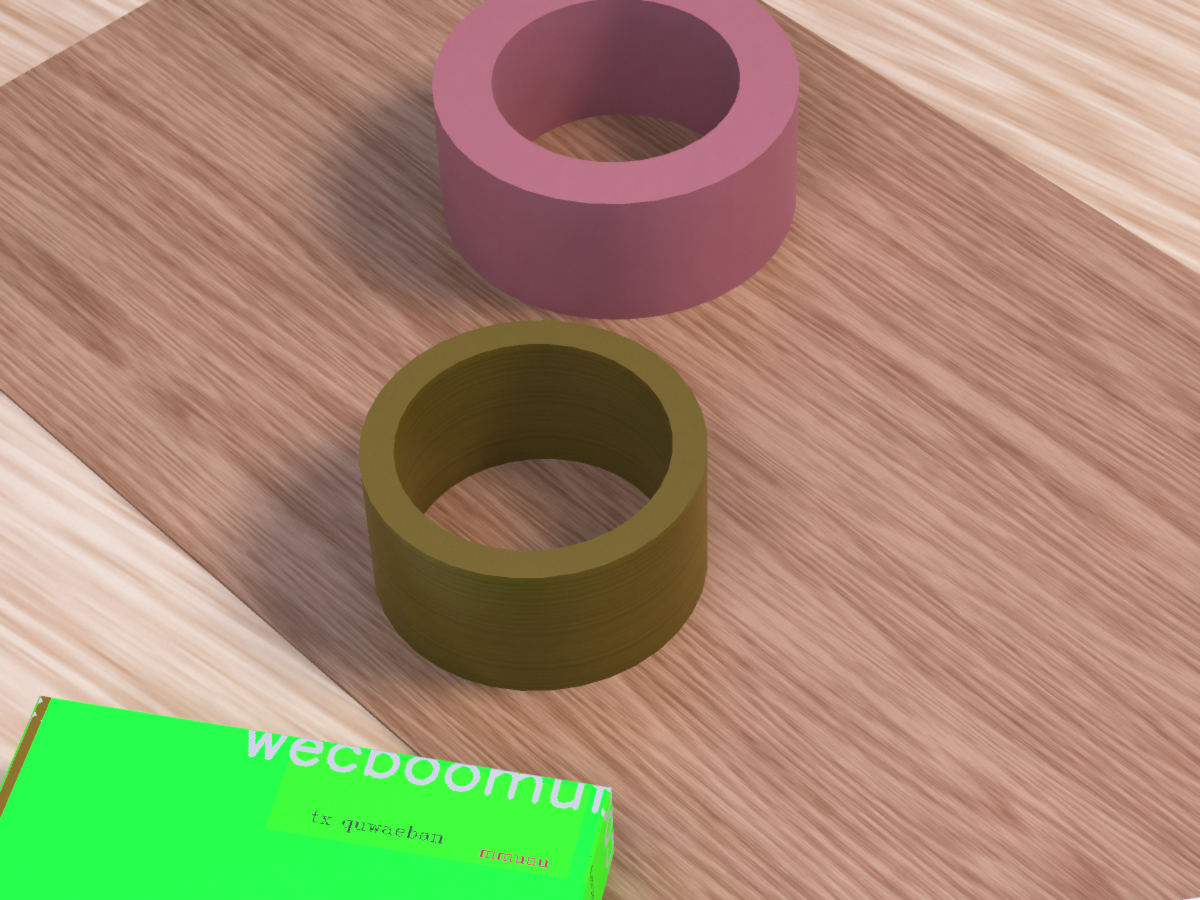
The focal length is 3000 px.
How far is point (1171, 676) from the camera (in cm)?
81.5
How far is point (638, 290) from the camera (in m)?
0.90
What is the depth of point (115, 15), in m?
1.02
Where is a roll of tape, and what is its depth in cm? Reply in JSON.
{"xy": [617, 211], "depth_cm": 88.0}
